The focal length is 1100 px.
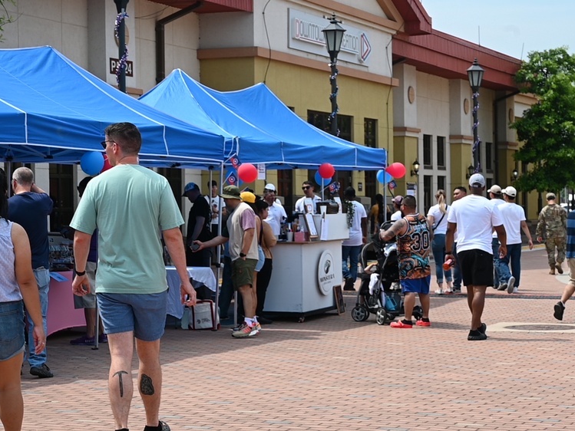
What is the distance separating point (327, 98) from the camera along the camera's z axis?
104ft

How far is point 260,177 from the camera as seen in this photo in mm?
16801

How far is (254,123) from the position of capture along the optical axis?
16865 millimetres

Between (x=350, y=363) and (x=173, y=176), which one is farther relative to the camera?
(x=173, y=176)

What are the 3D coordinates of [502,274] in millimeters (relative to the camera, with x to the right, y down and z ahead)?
(3822, 1058, 19591)

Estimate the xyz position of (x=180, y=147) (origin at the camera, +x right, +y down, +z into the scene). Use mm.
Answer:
(-1295, -819, 13309)

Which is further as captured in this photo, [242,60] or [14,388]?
[242,60]

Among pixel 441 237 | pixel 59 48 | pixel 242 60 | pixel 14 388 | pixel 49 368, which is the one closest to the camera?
pixel 14 388

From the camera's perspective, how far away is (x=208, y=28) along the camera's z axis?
92.0 feet

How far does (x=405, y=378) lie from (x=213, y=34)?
19.2m

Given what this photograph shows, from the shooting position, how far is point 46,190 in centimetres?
2250

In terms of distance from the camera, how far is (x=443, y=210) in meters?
19.1

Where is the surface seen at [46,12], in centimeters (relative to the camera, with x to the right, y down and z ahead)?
(-497, -419, 2280)

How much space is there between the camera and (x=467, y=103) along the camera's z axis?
4462cm

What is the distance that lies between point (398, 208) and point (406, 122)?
67.1ft

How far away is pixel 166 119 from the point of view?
13662 mm

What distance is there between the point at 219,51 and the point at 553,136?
78.9 feet

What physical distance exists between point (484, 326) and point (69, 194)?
12712 mm

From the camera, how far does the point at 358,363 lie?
11.1 m

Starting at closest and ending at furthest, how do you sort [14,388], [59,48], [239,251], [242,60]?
[14,388] → [239,251] → [59,48] → [242,60]

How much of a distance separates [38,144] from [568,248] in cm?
725

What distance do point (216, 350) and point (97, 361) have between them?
1.45 metres
